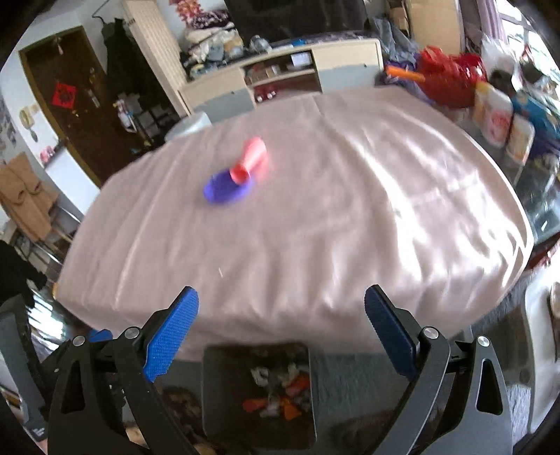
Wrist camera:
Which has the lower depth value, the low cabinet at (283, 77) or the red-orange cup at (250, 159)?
That would be the red-orange cup.
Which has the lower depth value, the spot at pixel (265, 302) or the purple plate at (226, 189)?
That would be the spot at pixel (265, 302).
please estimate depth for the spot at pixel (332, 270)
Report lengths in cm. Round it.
20 cm or so.
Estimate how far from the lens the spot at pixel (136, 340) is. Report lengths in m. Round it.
Looks like 0.06 m.
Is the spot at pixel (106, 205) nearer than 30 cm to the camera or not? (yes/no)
no
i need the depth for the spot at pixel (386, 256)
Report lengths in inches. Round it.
It's 7 in away.
